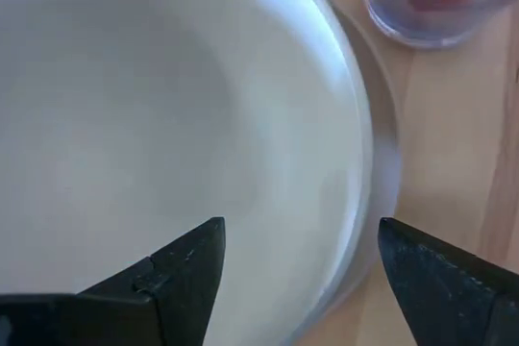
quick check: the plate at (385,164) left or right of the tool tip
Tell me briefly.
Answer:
Right, judging by the image.
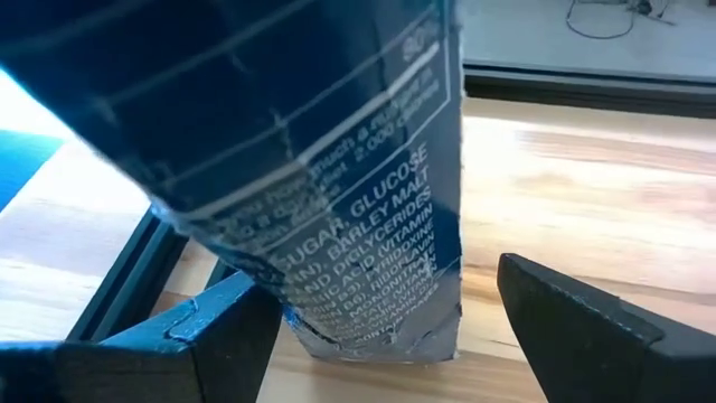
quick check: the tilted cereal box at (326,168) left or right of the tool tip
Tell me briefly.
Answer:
Left, judging by the image.
